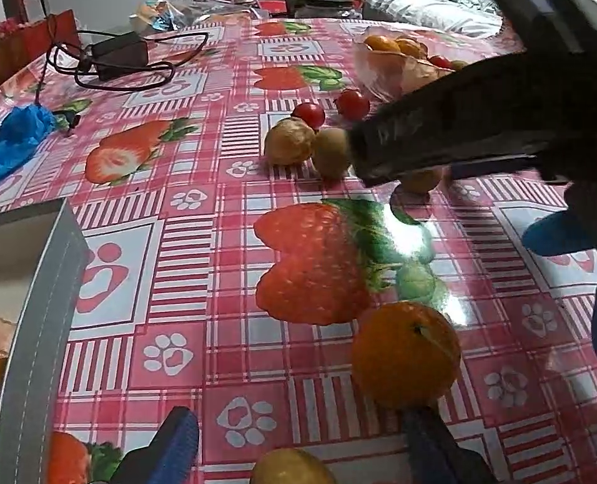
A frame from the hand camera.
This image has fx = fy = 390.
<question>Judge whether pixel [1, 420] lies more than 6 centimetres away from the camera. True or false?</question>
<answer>True.</answer>
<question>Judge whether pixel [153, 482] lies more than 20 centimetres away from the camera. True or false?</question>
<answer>False.</answer>
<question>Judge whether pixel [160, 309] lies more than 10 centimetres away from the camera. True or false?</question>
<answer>True.</answer>
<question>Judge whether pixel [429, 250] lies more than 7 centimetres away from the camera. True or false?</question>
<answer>True.</answer>
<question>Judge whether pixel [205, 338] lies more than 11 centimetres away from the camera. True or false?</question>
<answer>True.</answer>
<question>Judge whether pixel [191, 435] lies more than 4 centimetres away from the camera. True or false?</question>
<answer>True.</answer>
